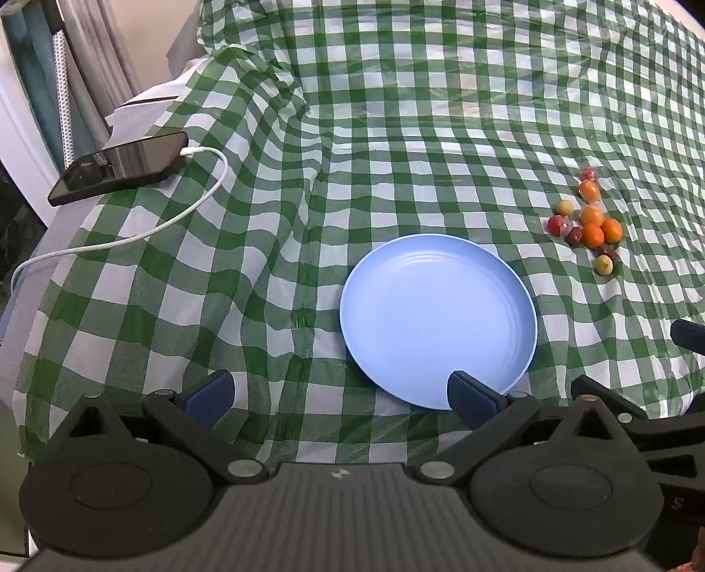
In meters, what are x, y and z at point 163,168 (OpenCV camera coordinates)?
(-0.157, -0.110, 0.241)

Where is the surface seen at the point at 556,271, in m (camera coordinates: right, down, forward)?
(0.258, -0.027, 0.333)

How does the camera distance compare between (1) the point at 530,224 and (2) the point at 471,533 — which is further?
(1) the point at 530,224

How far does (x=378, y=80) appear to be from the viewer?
19.98 inches

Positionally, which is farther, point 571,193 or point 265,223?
point 571,193

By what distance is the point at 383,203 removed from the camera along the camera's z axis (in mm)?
427

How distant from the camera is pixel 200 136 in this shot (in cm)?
31.2

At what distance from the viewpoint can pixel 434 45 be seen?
46.1cm

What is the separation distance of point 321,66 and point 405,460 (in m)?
0.614

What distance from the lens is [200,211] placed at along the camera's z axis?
28.1 centimetres

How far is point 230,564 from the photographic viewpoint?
33mm

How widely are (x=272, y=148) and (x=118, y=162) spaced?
237mm

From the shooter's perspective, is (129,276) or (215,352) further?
(215,352)

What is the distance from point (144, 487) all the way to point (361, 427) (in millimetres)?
238

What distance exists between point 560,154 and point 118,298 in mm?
697

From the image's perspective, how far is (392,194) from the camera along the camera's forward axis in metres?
0.438

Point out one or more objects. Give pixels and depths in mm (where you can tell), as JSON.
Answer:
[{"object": "light blue plate", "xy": [440, 280], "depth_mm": 346}, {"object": "green-and-white checked cloth", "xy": [396, 132], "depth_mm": 530}, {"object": "white cable", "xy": [193, 206]}, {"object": "dark phone", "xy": [119, 169], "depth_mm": 243}]

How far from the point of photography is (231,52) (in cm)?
35.8
